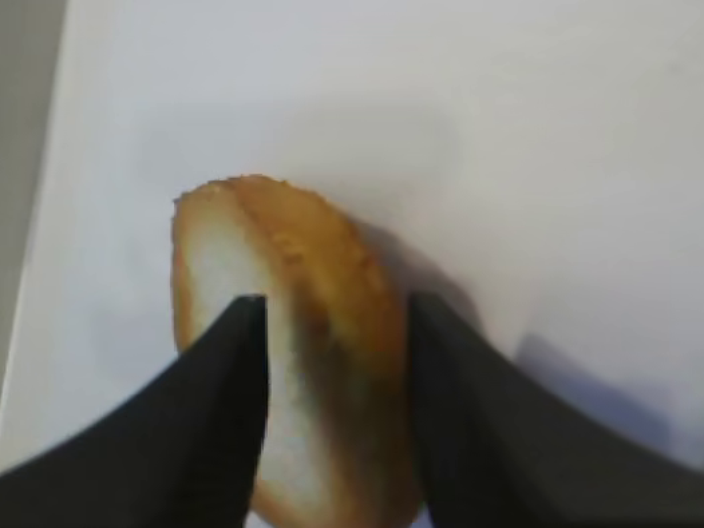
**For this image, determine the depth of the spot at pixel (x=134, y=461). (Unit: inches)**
About 2.6 in from the camera.

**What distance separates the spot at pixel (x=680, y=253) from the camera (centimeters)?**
Maybe 13.9 cm.

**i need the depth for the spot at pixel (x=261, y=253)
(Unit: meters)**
Roughly 0.141 m.

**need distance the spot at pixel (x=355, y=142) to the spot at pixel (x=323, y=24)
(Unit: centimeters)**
Roughly 3.2 cm in a straight line.

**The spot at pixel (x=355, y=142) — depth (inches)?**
The spot at pixel (x=355, y=142) sits about 6.8 in away.

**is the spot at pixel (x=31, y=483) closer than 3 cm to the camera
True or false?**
false

